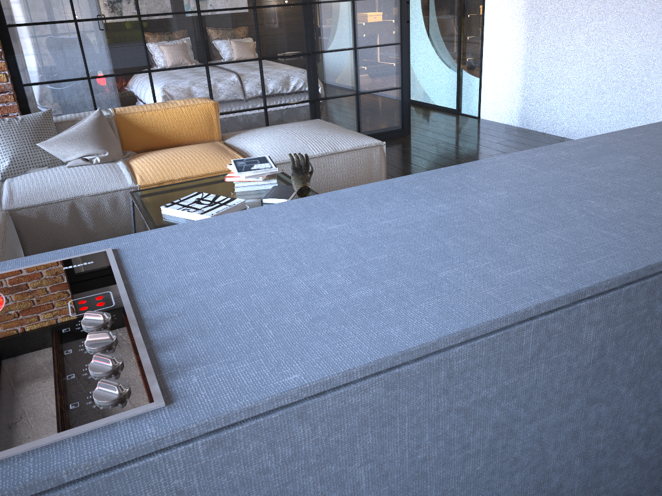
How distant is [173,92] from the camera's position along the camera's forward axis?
170 inches

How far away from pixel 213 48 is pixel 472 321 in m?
4.08

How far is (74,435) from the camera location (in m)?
0.58

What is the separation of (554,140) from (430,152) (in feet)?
3.51

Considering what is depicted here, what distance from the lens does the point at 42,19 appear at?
379 centimetres

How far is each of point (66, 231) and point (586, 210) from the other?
2685 millimetres

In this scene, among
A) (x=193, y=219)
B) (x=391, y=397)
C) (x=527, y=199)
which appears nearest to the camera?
(x=391, y=397)

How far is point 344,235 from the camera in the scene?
1.03 meters

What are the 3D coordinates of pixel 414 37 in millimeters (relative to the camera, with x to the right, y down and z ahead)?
(943, -2438, 6507)

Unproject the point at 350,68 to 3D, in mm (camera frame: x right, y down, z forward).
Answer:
(162, -1553, 4861)

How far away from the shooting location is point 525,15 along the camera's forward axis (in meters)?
4.98

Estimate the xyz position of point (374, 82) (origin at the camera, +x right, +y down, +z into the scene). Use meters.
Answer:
(0.38, -1.48, 5.01)

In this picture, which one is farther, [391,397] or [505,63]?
[505,63]

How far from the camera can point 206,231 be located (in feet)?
3.58

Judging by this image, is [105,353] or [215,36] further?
[215,36]

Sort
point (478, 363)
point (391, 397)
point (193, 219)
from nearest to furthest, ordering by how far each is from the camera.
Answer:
1. point (391, 397)
2. point (478, 363)
3. point (193, 219)

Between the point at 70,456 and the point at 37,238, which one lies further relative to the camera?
the point at 37,238

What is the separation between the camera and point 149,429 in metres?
0.59

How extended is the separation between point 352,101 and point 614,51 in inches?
81.3

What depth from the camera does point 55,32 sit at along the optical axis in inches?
151

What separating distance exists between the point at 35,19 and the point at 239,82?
1.44 m

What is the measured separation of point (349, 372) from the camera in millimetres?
659

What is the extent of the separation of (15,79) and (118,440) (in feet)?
13.1
